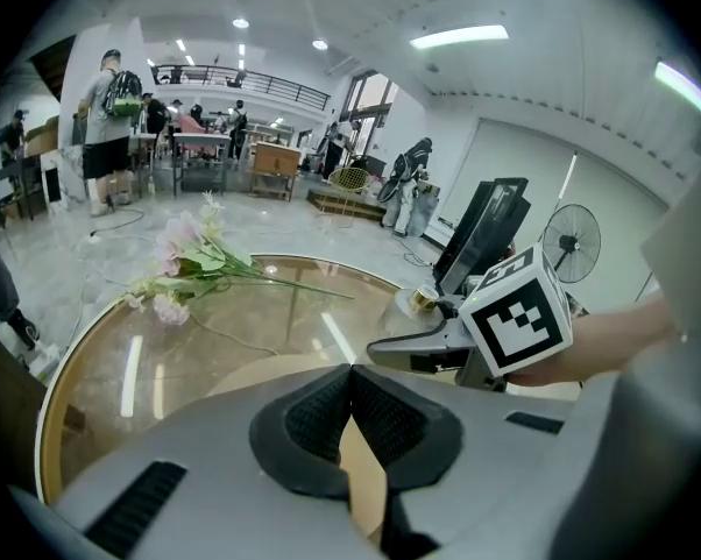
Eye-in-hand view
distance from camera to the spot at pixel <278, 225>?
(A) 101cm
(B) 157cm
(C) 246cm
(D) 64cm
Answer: B
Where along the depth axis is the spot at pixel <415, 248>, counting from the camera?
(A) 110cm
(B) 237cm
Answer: B
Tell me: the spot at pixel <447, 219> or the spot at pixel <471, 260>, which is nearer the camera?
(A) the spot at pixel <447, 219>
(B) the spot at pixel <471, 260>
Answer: B
